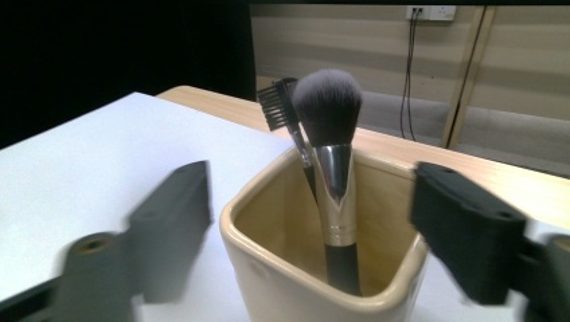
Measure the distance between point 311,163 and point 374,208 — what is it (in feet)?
0.15

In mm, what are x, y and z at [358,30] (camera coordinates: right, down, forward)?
(334, -590, 1316)

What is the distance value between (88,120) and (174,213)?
52.8 centimetres

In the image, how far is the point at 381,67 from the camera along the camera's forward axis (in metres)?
1.35

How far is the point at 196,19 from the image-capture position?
1.24 metres

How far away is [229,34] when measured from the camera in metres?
1.24

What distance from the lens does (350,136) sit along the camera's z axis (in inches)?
5.73

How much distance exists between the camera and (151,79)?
46.50 inches

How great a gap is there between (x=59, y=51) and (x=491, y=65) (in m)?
1.50

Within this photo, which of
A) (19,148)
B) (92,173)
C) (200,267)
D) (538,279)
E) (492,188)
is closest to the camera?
(538,279)

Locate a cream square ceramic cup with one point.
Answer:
(323, 267)

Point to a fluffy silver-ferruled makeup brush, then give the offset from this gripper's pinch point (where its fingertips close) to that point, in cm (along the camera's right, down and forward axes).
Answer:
(332, 167), offset (1.5, -0.3, 3.2)

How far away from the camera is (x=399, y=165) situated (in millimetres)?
145

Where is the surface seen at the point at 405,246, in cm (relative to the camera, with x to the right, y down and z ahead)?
(6.7, 4.8, 16.2)

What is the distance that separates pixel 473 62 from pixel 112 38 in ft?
4.44

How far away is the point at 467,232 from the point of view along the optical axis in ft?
0.22

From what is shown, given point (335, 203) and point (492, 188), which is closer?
point (335, 203)

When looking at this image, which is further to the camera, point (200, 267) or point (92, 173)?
point (92, 173)

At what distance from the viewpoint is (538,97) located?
1097 mm
